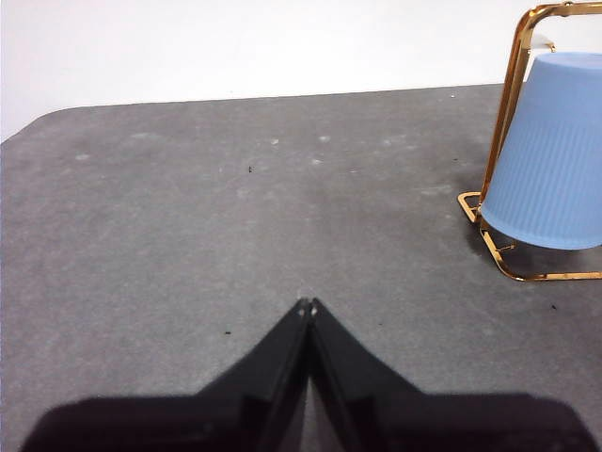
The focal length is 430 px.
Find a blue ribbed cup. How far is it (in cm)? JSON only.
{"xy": [542, 201], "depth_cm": 26.6}
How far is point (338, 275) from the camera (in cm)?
32.5
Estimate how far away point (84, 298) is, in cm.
31.2
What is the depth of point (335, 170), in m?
0.475
